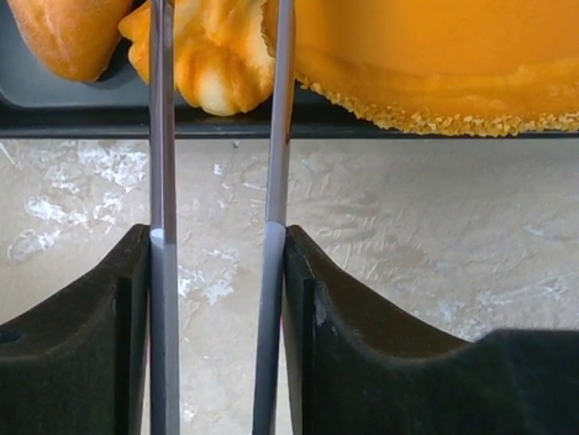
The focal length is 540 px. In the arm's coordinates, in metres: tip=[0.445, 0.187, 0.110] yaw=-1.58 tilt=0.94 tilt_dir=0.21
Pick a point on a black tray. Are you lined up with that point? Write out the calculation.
Black tray: pixel (5, 98)
Spot straight below the gripper: (280, 217)
Gap right in the image ~ -0.139 m
Gap up in the image ~ 0.059 m
Image right, in the arm's axes = (cos(yaw), sin(yaw)) = (cos(-1.58), sin(-1.58)) = (-0.009, -1.000)
Image up, in the arm's axes = (-sin(yaw), cos(yaw)) = (1.000, -0.009)
Move = gap right * image right + gap up * image up = -0.139 * (-0.009, -1.000) + 0.059 * (1.000, -0.009) = (0.060, 0.138) m
Goal = tip + move = (0.445, 0.187) + (0.060, 0.138) = (0.505, 0.325) m
Distance to move = sqrt(0.060**2 + 0.138**2) = 0.150 m
Lined up (within 0.02 m)? 0.150 >= 0.02, so no
